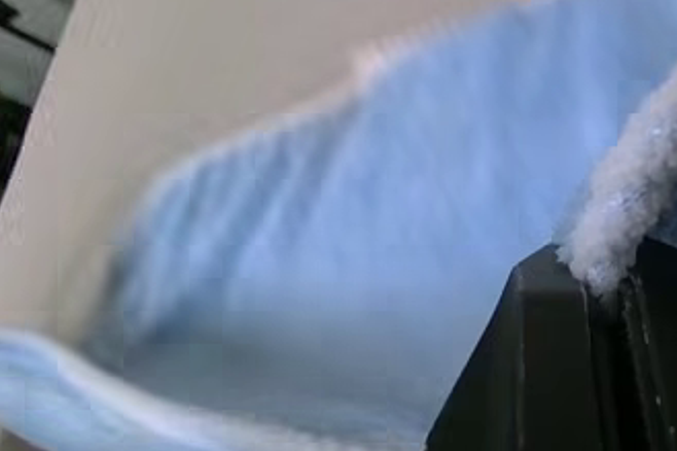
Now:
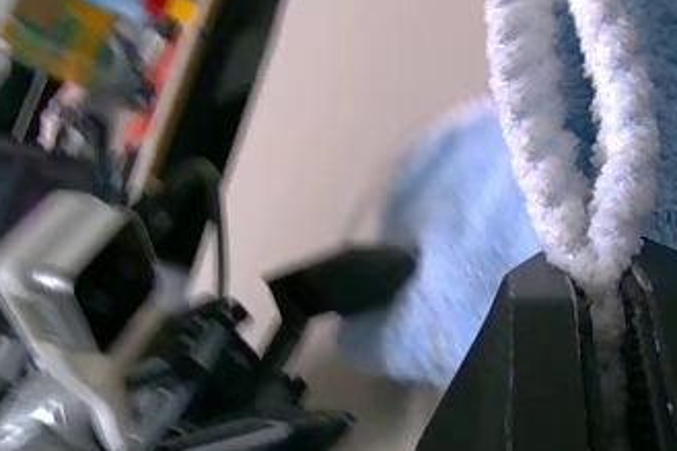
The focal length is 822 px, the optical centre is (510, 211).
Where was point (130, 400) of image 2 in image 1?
out of view
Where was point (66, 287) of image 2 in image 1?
out of view
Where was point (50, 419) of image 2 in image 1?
out of view
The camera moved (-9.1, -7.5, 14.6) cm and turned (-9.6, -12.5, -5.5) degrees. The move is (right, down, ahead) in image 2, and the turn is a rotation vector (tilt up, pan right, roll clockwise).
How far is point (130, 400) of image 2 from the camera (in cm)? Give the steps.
Same point in image 1: out of view, so can't triangulate
Estimated depth ~ 28.5 cm
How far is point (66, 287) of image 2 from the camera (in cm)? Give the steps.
Same point in image 1: out of view, so can't triangulate
Estimated depth ~ 25.6 cm
